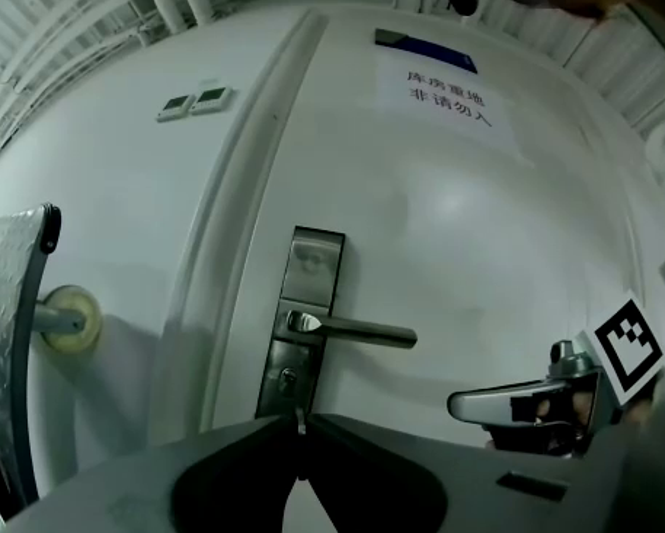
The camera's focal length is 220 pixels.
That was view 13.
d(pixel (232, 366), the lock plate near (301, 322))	13cm
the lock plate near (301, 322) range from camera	21cm
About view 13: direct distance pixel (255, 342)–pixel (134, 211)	38cm
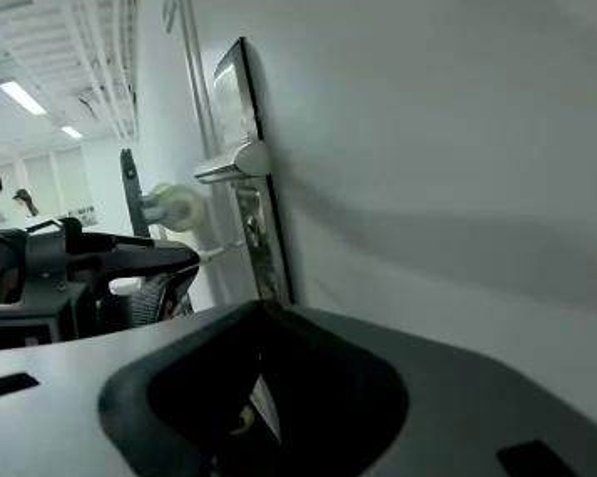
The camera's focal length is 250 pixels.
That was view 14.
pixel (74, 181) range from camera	372cm
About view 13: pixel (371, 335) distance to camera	21cm
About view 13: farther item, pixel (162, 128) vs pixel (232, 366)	pixel (162, 128)
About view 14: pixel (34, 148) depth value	311cm
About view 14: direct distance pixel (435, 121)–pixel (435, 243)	6cm
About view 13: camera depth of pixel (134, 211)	34cm
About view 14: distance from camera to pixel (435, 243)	13cm
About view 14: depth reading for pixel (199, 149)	51cm
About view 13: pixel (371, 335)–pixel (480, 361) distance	19cm
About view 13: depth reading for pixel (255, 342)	26cm
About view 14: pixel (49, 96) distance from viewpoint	182cm
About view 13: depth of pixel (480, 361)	27cm
